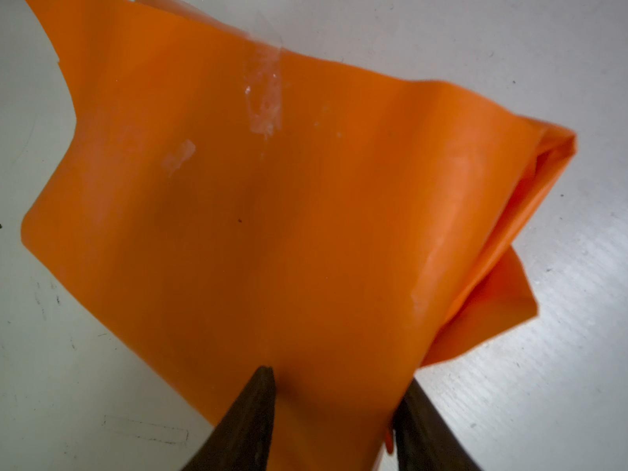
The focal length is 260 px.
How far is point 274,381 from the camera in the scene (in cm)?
9.2

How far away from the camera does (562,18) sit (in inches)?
4.85

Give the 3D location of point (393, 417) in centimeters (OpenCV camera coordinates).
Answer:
(2.5, 5.4, 8.2)

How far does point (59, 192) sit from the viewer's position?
172mm

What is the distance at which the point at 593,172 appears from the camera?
0.389ft

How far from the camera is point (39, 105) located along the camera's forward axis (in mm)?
275

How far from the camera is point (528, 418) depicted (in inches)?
5.09

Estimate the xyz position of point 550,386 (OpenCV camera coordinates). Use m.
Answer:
(0.123, 0.073, 0.126)

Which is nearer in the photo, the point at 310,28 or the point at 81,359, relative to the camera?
the point at 310,28

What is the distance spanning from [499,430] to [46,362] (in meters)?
0.384

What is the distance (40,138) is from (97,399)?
0.236m

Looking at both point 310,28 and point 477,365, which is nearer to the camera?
point 477,365

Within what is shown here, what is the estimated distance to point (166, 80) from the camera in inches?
5.54

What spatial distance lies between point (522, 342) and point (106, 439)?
0.332 metres

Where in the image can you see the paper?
[285, 204]

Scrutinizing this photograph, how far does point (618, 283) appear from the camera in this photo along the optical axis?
0.115 metres

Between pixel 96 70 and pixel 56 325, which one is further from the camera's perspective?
pixel 56 325

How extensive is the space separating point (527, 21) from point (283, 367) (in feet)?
0.653
